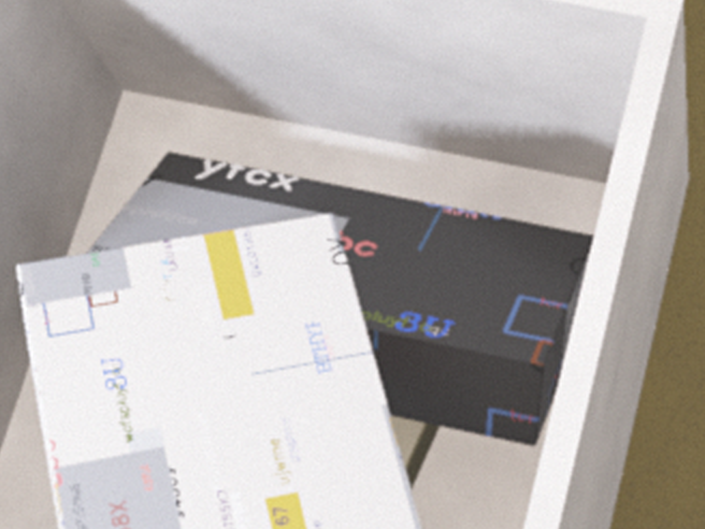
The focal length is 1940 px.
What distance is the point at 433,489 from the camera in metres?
0.78

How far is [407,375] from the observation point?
0.72 meters

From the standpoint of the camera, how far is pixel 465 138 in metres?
0.81

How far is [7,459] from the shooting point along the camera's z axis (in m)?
0.82

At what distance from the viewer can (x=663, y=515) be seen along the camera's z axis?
76.4cm

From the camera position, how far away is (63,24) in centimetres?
78.9

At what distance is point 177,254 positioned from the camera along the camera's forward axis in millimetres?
667

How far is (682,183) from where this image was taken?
2.573 feet

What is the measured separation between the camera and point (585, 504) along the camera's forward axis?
66.3 centimetres

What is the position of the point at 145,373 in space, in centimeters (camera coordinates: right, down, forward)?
(-6.6, 3.5, 64.2)
